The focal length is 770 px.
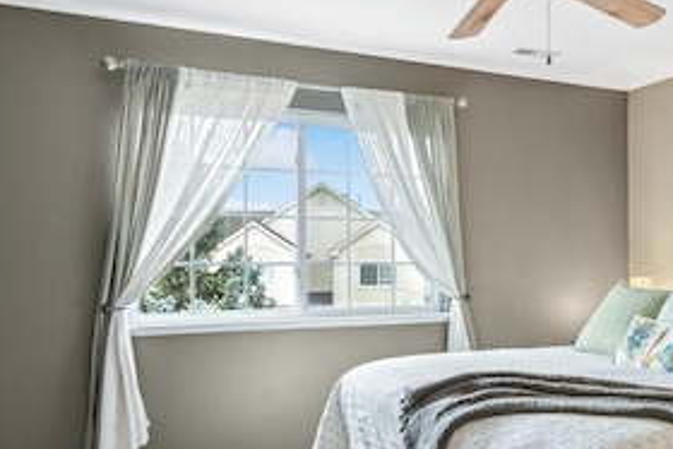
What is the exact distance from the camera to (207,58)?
4.34 meters

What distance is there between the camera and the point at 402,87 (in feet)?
15.5

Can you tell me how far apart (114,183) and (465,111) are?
82.2 inches

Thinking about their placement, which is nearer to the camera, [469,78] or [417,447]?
[417,447]

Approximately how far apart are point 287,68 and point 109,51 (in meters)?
0.89

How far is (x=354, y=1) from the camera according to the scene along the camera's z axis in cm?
374

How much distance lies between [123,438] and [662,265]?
3456 millimetres

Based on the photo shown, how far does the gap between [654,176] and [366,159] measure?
2.04 metres

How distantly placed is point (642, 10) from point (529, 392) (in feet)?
4.66

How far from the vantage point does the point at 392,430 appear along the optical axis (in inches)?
118

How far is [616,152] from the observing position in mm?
5266

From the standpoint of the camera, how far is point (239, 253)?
4.49m

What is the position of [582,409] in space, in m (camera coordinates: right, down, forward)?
(0.78, 0.59, 2.34)

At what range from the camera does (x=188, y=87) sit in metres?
4.24

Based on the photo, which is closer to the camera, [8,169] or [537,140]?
[8,169]

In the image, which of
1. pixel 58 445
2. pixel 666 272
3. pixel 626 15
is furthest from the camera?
pixel 666 272

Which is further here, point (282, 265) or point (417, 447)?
point (282, 265)

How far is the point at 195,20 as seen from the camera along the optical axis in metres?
4.17

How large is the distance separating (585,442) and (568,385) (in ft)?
2.40

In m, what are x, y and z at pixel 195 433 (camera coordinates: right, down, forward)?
(-0.73, 1.12, 4.21)

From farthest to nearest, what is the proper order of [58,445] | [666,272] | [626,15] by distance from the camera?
[666,272], [58,445], [626,15]

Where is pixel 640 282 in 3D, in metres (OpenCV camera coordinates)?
(1.97, 0.37, 4.75)

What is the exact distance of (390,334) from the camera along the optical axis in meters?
4.61
